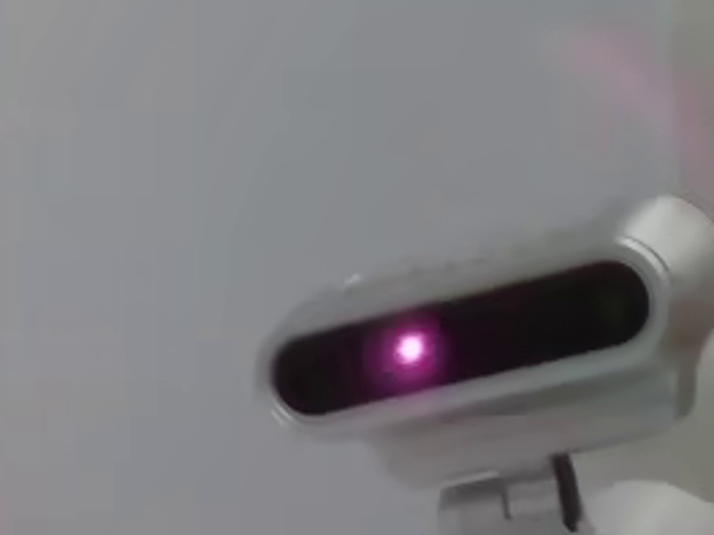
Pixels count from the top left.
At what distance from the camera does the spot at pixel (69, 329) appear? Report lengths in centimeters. Roughly 78.3 cm.
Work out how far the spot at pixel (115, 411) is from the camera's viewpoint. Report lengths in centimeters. Its depth is about 77.5 cm.
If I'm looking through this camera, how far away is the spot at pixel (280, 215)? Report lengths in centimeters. 77.8 cm or so.
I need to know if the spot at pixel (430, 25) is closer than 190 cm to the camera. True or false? true
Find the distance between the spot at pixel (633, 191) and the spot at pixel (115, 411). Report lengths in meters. Looks like 0.259 m.
